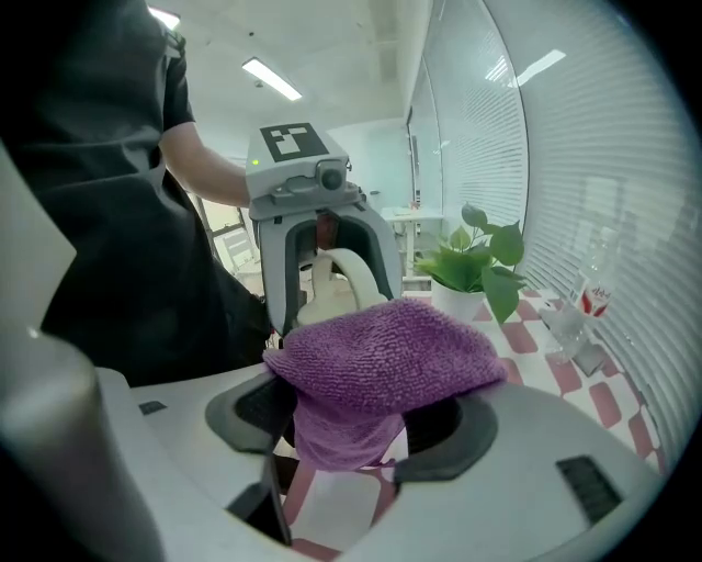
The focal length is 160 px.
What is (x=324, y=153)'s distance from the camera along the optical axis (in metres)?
0.126

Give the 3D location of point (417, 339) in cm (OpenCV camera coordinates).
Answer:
(2.7, 2.5, 6.1)

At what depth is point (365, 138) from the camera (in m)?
2.681

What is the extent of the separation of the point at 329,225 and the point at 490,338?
1.125 ft

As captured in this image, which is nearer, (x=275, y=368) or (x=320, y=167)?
(x=275, y=368)

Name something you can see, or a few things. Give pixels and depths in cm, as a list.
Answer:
- bunched purple cloth (385, 356): 6.1 cm

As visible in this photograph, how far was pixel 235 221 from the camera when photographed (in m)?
2.738

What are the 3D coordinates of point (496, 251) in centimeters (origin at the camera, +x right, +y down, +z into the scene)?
(20.4, -3.6, 18.5)

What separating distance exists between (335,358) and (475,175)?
115.4 cm

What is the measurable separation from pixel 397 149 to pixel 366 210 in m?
3.559

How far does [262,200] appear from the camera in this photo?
0.129 m

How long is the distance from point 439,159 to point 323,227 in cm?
174.6

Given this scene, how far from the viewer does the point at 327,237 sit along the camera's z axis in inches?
6.37

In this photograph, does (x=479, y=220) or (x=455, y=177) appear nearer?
(x=479, y=220)

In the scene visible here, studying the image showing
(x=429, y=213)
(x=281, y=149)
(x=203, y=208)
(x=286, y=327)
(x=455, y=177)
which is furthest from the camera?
(x=203, y=208)

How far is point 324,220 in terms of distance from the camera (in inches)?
5.73

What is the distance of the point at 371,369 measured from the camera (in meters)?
0.060

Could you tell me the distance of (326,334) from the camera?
0.077 meters
